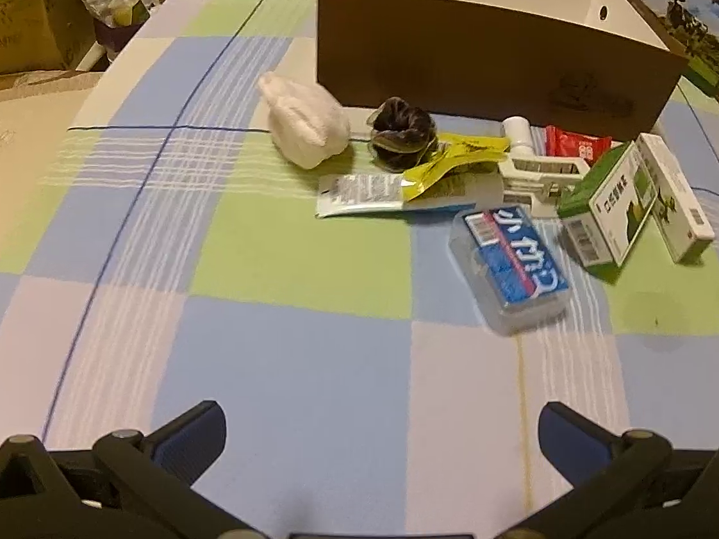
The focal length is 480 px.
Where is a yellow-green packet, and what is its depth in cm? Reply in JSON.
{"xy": [452, 161], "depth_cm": 32.0}
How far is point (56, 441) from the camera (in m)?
0.229
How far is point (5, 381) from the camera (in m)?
0.243
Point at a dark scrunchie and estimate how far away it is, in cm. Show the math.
Pixel: (402, 130)
Edge pixels: (370, 147), (432, 118)
Size in the image = √((432 − 370)² + (147 − 118)²) = 68 px
Physical size ≈ 5.5 cm
Distance from the camera = focal length × physical size / size in the image = 480 × 5.5 / 68 = 38.8 cm
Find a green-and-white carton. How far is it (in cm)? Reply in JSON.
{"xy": [610, 210], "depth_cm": 31.5}
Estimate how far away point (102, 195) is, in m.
0.340
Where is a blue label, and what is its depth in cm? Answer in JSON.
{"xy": [514, 264], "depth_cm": 29.6}
